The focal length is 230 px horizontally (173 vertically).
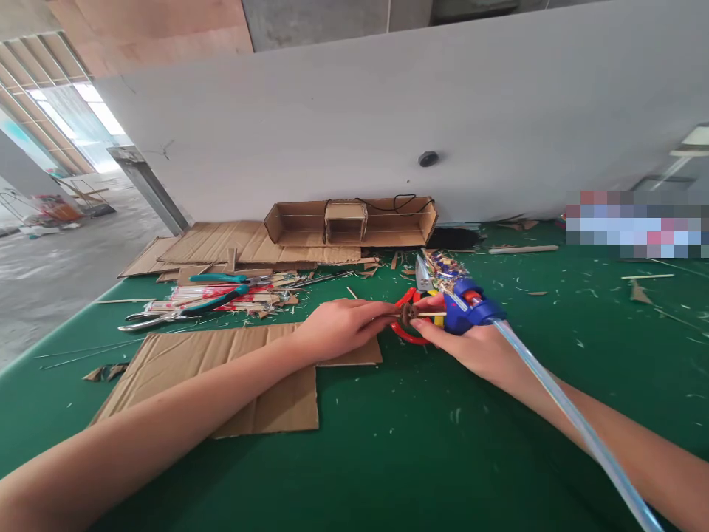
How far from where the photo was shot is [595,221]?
0.527m

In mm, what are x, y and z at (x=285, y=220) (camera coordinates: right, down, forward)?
(-161, -138, 520)

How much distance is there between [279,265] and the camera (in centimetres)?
44.6

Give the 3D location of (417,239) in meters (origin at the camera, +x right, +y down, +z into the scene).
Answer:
(0.120, -0.068, 0.479)

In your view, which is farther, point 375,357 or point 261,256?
point 261,256

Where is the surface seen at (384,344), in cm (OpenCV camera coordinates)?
(3.7, 13.4, 31.0)

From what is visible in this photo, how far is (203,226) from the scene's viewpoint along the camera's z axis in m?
0.549

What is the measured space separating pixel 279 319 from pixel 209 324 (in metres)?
0.111

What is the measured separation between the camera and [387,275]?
43.6 cm

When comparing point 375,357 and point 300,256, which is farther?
point 300,256

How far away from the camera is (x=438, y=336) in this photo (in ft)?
0.815

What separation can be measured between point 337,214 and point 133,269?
458 millimetres

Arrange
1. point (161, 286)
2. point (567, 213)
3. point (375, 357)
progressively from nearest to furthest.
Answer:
point (375, 357) < point (161, 286) < point (567, 213)

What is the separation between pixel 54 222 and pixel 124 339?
4.013 metres

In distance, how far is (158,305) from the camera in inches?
14.03

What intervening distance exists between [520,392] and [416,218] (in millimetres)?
400

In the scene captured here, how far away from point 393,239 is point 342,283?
0.529ft

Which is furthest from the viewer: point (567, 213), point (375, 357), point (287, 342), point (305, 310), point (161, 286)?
point (567, 213)

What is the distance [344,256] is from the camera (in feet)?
1.427

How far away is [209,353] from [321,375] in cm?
15.1

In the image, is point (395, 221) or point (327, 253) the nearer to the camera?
point (327, 253)

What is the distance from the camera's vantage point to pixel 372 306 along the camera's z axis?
26.7cm

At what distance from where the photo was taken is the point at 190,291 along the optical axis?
0.392 meters
